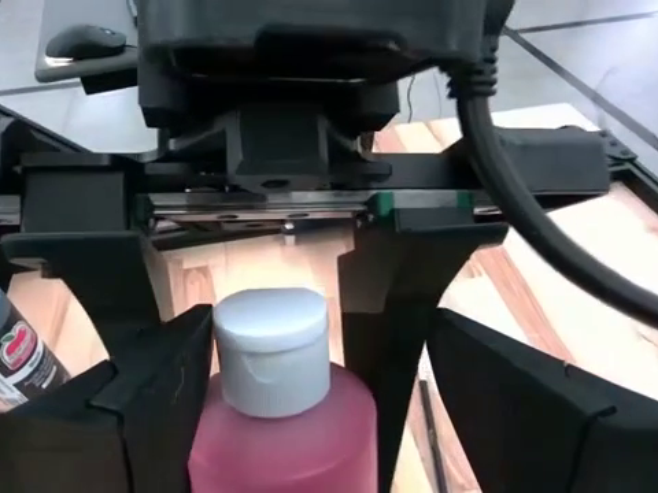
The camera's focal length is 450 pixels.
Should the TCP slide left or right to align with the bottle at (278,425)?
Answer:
left
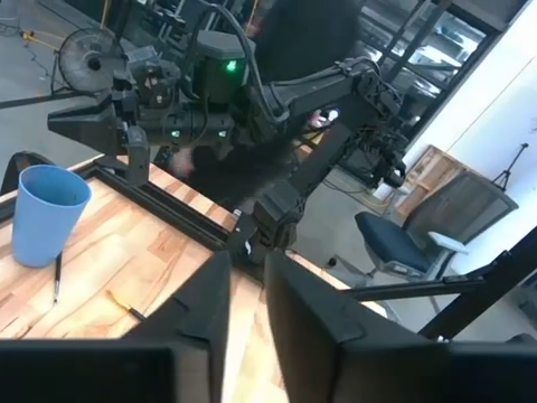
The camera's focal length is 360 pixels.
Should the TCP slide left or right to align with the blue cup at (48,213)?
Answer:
left
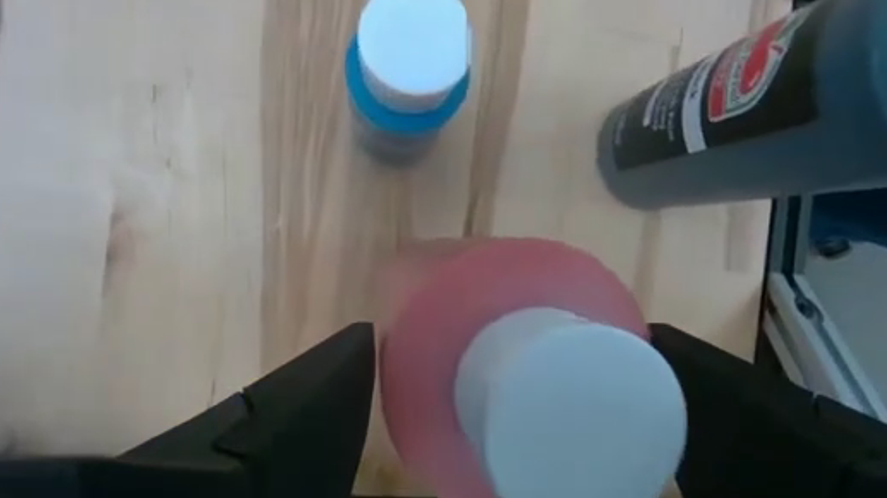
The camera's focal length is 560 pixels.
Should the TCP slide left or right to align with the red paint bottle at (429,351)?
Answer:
left
